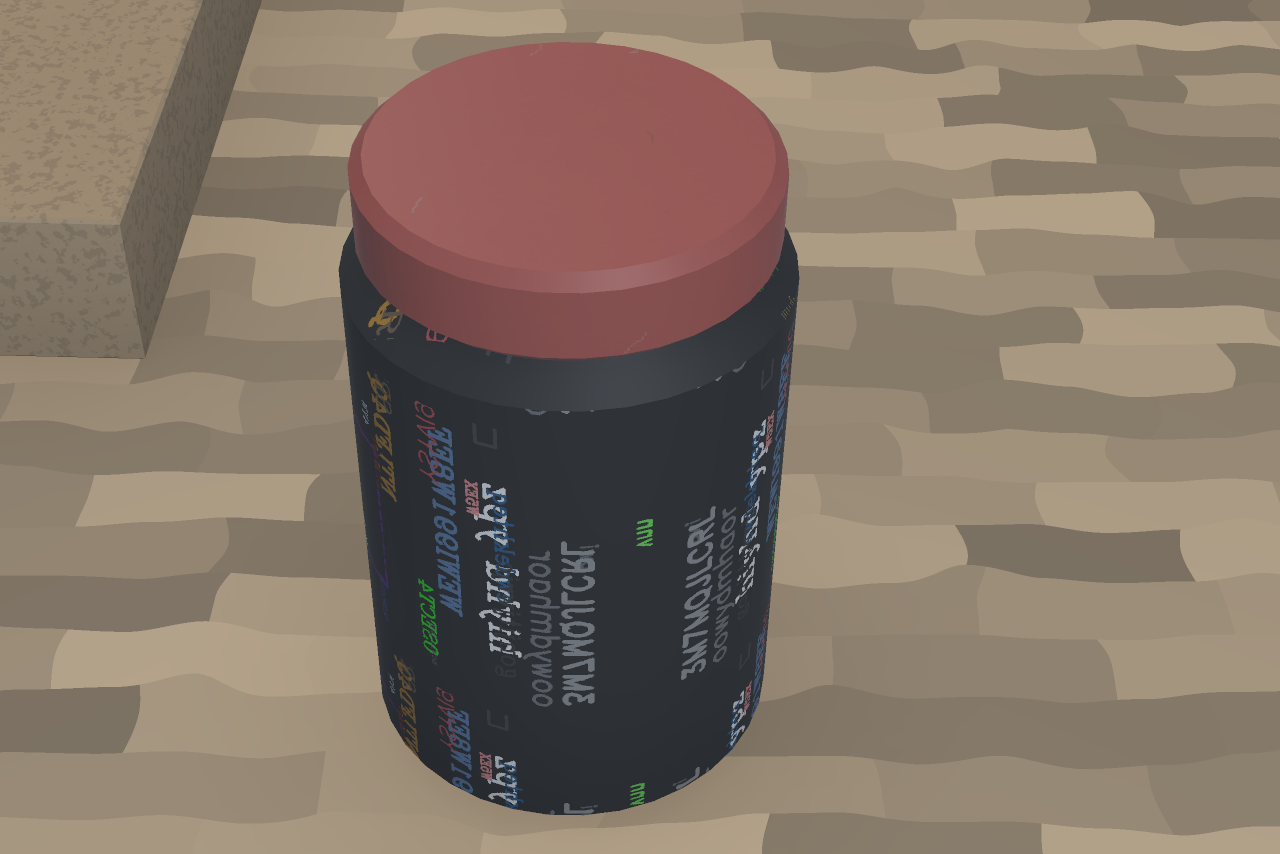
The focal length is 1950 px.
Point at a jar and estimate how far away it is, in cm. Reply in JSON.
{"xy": [570, 416], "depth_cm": 26.5}
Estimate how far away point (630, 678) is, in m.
0.303
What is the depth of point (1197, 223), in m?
0.464
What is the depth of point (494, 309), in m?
0.258
